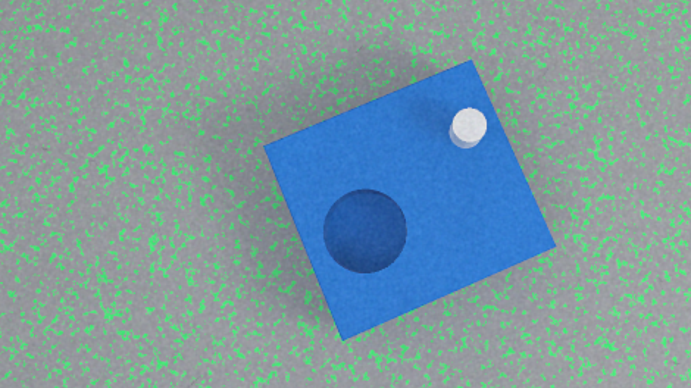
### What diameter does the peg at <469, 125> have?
Approximately 11 millimetres.

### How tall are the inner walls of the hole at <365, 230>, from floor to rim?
Approximately 17 millimetres.

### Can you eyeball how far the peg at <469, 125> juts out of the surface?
Approximately 15 millimetres.

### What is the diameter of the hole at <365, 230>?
Approximately 28 millimetres.

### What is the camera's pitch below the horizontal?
Approximately 84°.

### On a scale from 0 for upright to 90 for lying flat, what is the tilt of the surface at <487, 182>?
Approximately 90°.

